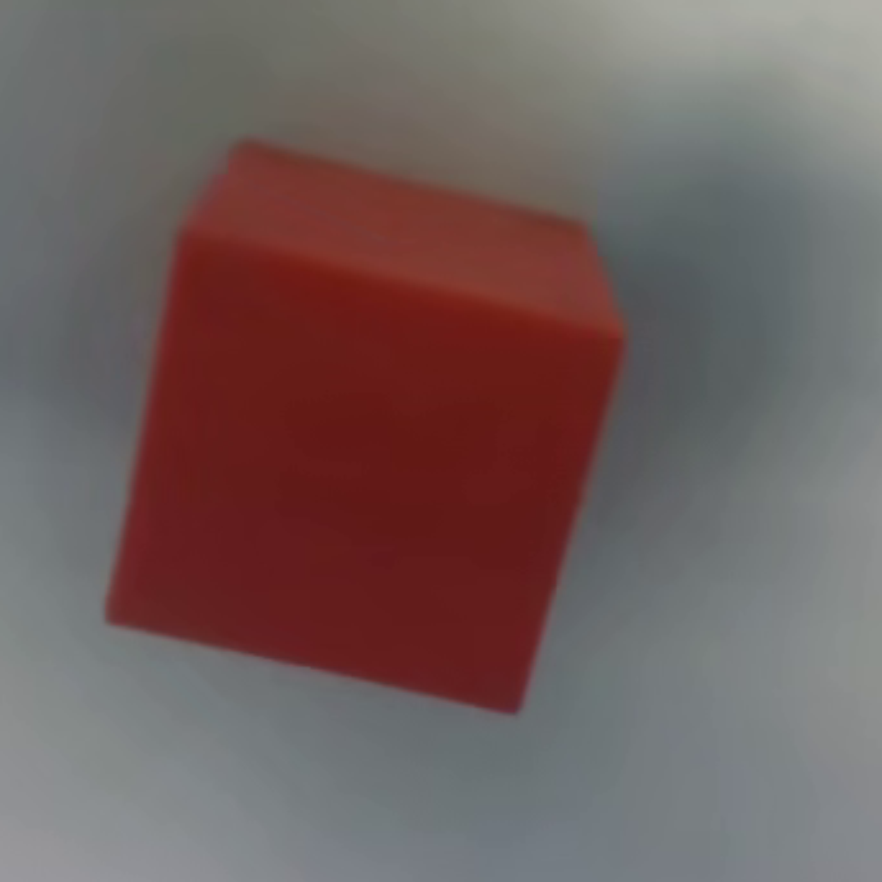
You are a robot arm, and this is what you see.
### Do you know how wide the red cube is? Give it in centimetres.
To fit around the red cube, the fingers should spread 4.1 cm.

